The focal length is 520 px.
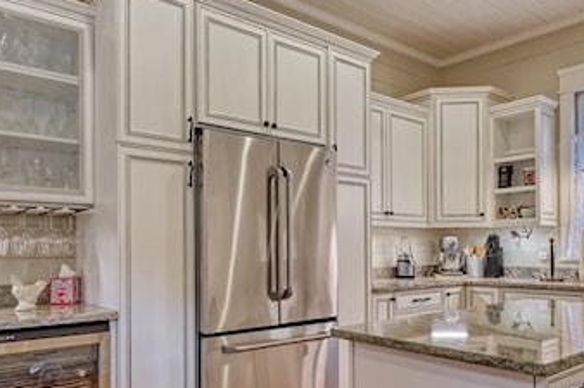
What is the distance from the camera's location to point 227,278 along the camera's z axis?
2.71 meters

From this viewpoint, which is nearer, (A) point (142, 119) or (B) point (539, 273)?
(A) point (142, 119)

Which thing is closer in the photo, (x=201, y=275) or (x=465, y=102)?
(x=201, y=275)

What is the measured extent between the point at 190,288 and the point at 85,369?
2.06ft

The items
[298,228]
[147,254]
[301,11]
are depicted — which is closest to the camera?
[147,254]

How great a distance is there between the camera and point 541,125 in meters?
4.44

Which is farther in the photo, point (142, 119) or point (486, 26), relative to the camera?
point (486, 26)

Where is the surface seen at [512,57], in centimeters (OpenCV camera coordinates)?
(203, -124, 498)

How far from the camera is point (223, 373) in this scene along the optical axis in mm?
2641

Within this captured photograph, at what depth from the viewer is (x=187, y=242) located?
2.68m

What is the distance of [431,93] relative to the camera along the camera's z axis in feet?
15.7

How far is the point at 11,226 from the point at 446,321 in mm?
2185

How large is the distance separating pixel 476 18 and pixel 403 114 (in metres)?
1.00

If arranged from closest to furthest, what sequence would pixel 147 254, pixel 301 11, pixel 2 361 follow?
pixel 2 361 < pixel 147 254 < pixel 301 11

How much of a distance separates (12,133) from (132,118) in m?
0.58

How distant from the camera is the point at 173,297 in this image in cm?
260

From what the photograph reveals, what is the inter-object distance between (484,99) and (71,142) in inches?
138

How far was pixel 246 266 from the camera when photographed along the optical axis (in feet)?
9.15

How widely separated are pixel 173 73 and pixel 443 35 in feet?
10.2

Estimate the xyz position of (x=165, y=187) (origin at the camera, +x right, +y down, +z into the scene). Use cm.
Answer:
(-63, -3, 263)

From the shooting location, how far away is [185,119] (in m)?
2.75

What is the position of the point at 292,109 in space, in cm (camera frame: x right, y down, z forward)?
(1, -50, 323)

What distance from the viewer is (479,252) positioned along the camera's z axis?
4.79m
